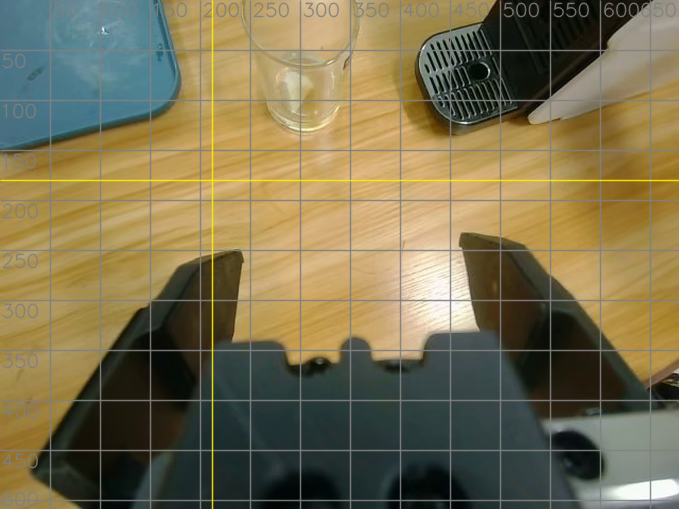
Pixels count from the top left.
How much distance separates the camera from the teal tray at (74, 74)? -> About 24.8cm
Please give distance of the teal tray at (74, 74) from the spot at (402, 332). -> About 34.4cm
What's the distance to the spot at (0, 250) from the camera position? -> About 23.6cm
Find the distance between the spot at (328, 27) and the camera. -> About 24.1cm
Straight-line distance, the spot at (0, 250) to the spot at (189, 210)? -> About 14.6cm
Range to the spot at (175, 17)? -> About 26.3cm
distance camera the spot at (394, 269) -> About 27.5cm
